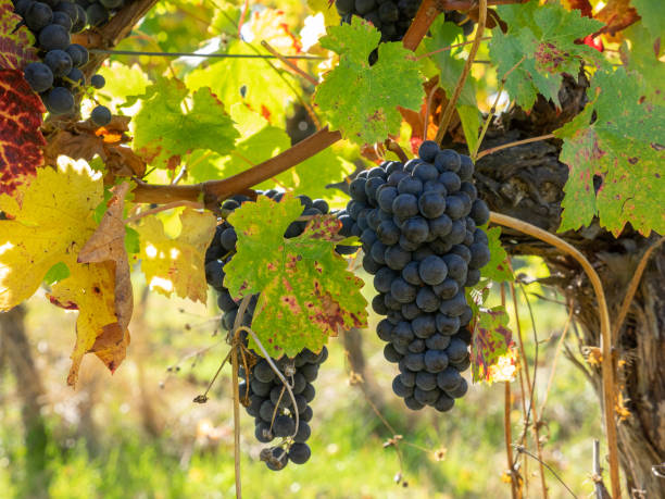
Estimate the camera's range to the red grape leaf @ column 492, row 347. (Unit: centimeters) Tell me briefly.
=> Looks like 64.0cm.
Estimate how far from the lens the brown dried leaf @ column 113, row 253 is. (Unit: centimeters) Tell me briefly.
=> Depth: 59.5cm.
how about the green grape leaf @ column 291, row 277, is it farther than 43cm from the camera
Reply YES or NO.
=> YES
